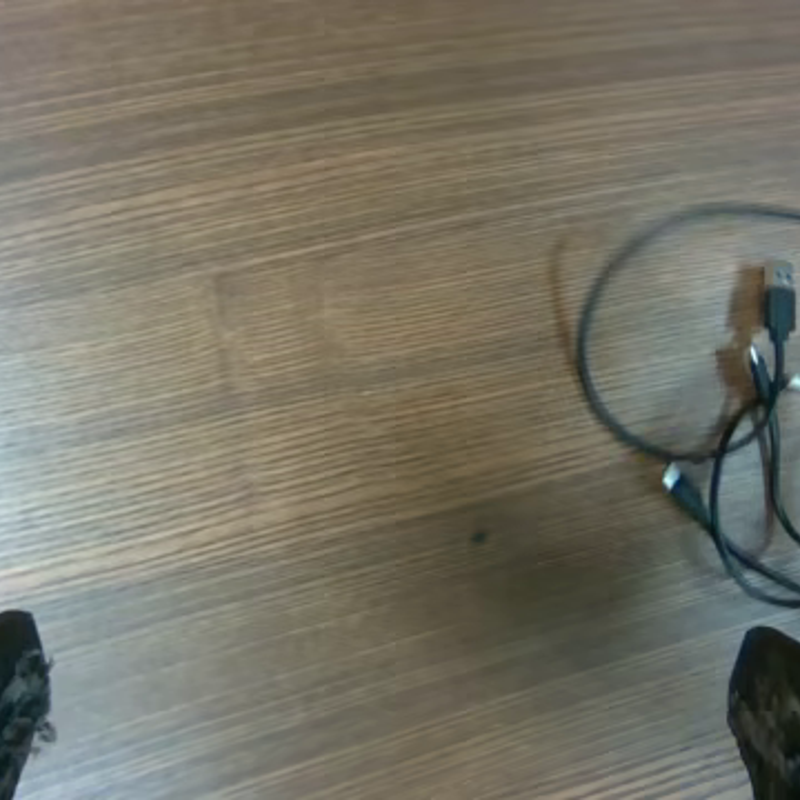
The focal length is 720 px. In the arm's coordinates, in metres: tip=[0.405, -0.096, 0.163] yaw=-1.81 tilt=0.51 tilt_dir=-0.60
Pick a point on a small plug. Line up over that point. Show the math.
Small plug: at (778, 278)
Going straight down, the gripper lands at: (300, 502)
Error right in the image ≈ 0.205 m
Error up in the image ≈ 0.094 m
Image right, in the arm's axes = (cos(yaw), sin(yaw)) = (cos(-1.81), sin(-1.81)) = (-0.237, -0.972)
Image up, in the arm's axes = (-sin(yaw), cos(yaw)) = (0.972, -0.237)
Move = error right × image right + error up × image up = 0.205 × (-0.237, -0.972) + 0.094 × (0.972, -0.237) = (0.043, -0.222) m
Target = tip + move = (0.405, -0.096) + (0.043, -0.222) = (0.448, -0.318) m
Length of the move = √(0.043² + (-0.222)²) = 0.226 m
Already lined up (within 0.02 m)? 0.226 ≥ 0.02, so no
